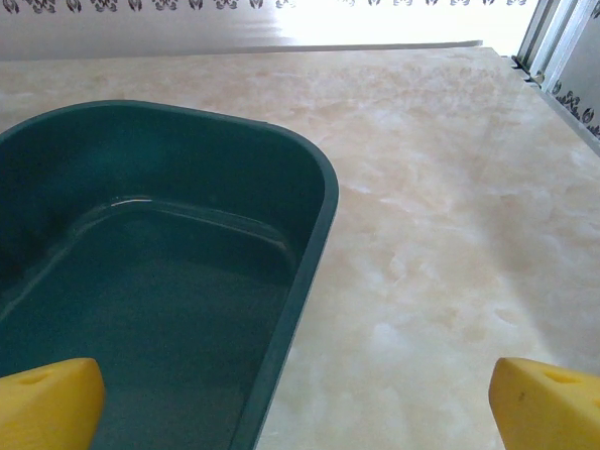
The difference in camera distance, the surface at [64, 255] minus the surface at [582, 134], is -13.3 centimetres.
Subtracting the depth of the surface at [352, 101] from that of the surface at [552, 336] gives -15.1 centimetres.
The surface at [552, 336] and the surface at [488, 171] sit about 12.7 centimetres from each other.
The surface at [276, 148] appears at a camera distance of 19.3 centimetres.
